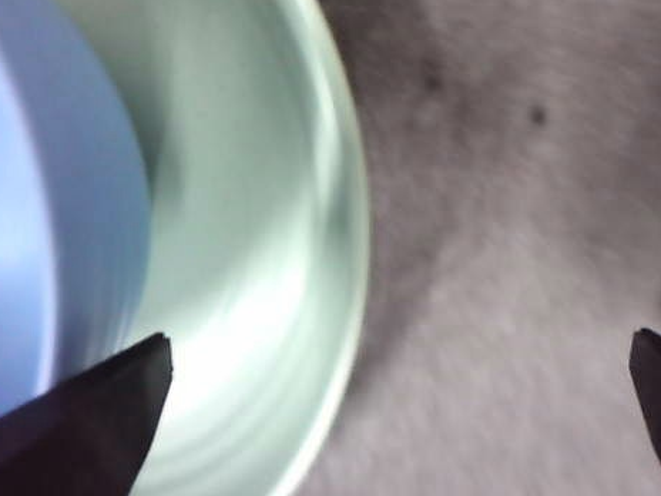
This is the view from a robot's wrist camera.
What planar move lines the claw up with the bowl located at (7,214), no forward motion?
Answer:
0.072 meters left, 0.027 meters up
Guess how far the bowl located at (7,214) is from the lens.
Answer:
around 0.116 meters
